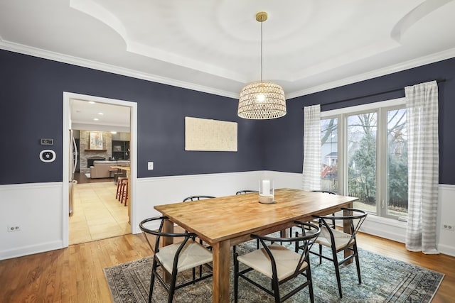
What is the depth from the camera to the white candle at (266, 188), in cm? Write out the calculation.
Opposite edges: (266, 179), (266, 195)
Physical size across the view ≈ 18.0 cm
Size in pixels = 195 - 179 = 16 px
Focal length ≈ 220 px
Distance from the camera = focal length × physical size / size in pixels = 220 × 18.0 / 16 = 247.5 cm
